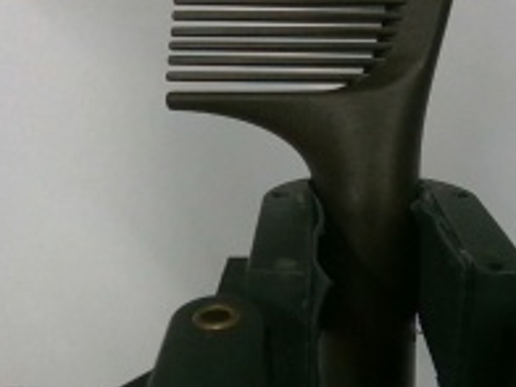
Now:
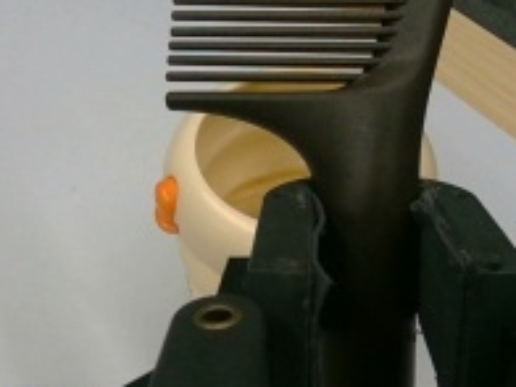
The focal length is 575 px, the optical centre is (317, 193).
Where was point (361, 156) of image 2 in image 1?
moved
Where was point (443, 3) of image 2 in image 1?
on the gripper
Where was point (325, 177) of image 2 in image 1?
on the gripper
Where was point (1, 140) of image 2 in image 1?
out of view
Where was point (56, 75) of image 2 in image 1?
out of view
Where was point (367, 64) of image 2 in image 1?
moved
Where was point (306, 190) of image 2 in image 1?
on the gripper
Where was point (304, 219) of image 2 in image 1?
on the gripper
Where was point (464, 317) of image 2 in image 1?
on the gripper
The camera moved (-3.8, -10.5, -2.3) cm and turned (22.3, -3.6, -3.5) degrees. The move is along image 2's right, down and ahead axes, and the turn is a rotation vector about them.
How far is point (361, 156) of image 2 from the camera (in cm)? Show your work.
Same point in image 1: it moved, so can't triangulate
Depth by eye ≈ 9.3 cm
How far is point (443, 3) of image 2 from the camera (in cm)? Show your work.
Same point in image 1: it moves with the camera, so can't triangulate
Depth by eye ≈ 9.4 cm
